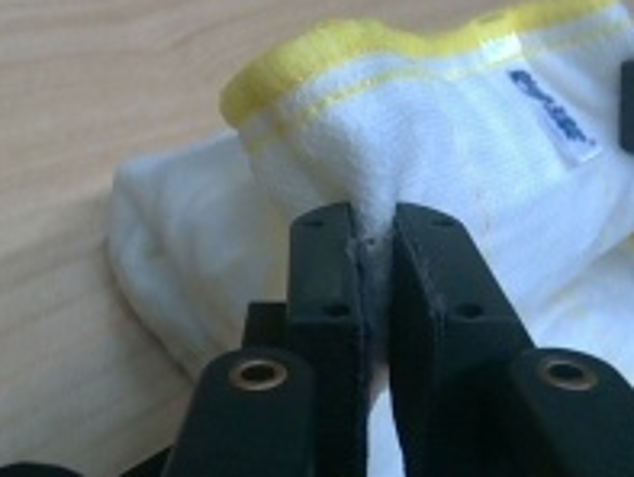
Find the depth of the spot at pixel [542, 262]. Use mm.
Approx. 129 mm
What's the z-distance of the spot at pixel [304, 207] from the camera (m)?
Approx. 0.100 m
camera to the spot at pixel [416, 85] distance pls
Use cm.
Approx. 10.7 cm
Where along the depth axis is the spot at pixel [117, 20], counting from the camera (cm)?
Approx. 20.1 cm
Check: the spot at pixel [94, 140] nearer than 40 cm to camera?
Yes
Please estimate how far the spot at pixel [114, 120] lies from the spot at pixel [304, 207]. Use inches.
Approx. 3.8 in
